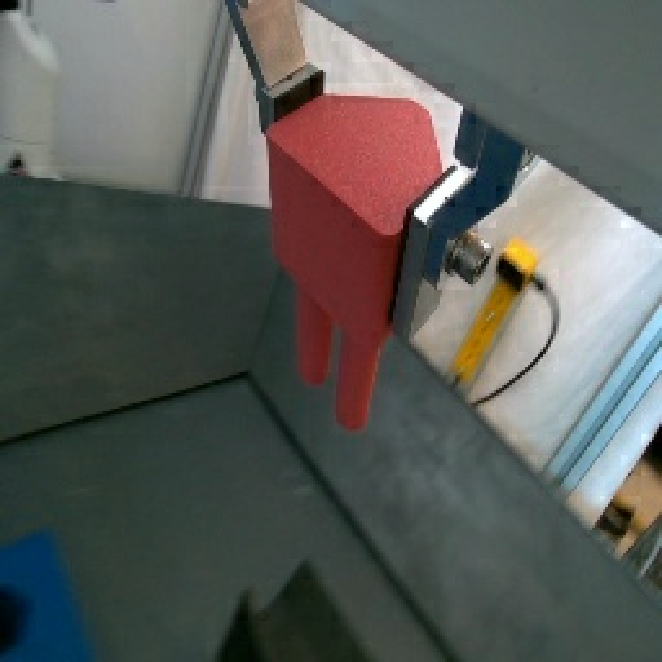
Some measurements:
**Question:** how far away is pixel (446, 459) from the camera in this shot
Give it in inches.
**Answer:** 21.8 in

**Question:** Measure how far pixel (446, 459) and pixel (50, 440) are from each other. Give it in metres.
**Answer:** 0.480 m

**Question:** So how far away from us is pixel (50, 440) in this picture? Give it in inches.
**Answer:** 17.1 in

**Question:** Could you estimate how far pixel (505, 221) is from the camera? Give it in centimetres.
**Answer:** 61.4 cm

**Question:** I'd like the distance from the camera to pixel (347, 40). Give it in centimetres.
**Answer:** 75.1 cm

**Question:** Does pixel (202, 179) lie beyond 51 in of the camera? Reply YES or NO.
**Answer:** NO

